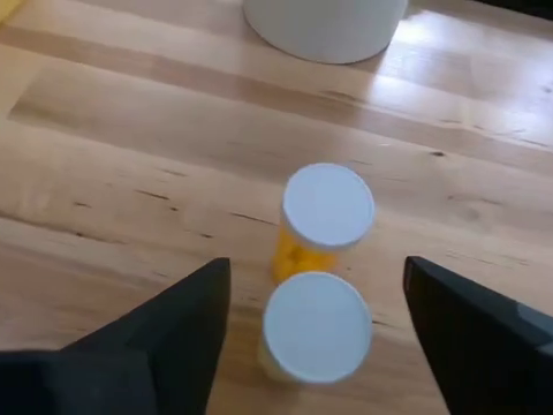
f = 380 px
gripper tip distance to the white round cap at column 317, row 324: 0.9 in
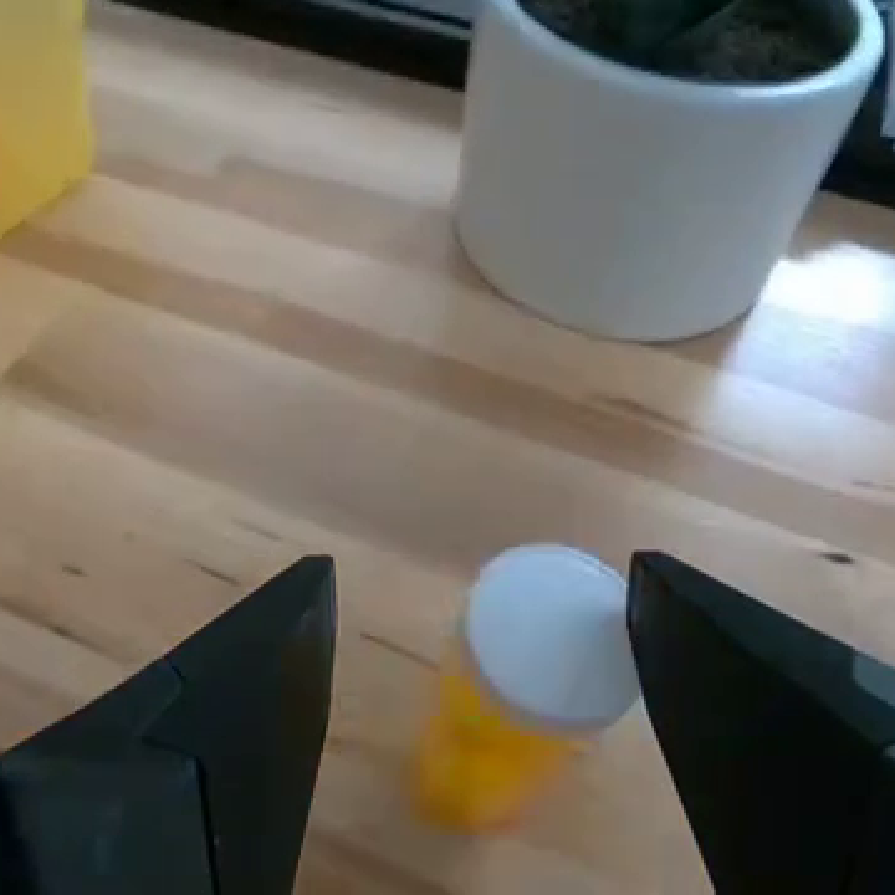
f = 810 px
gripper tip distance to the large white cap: 0.7 in
